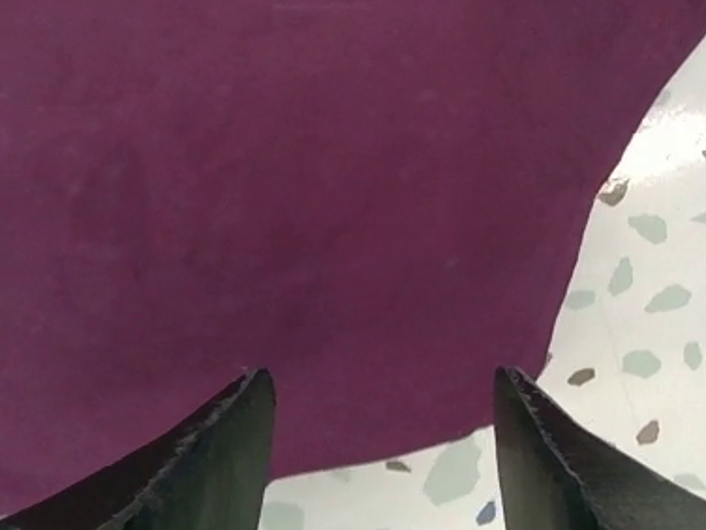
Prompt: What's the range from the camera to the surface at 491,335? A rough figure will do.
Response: ~25 cm

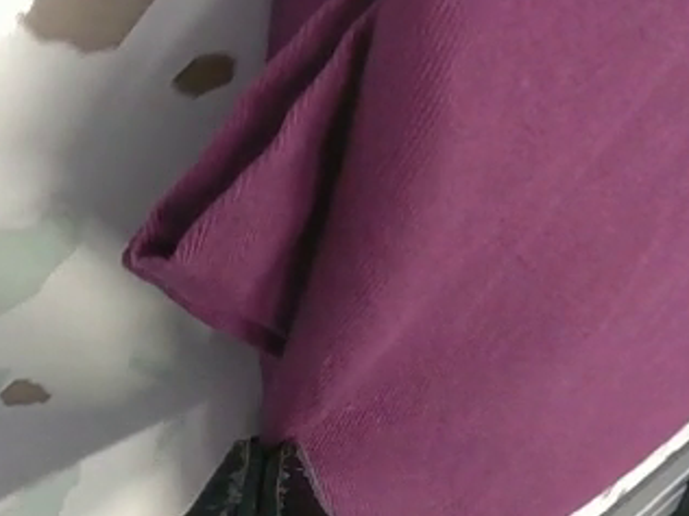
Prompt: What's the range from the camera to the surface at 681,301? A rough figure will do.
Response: ~22 cm

